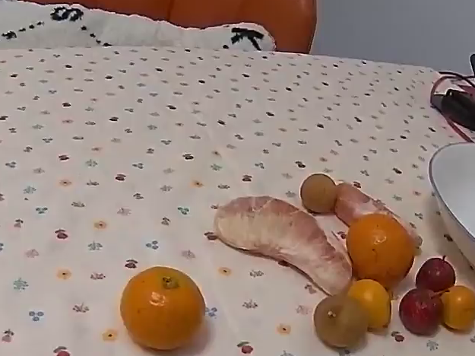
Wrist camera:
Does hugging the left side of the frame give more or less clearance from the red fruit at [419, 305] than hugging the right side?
more
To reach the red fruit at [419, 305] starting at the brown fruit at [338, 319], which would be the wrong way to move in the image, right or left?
left
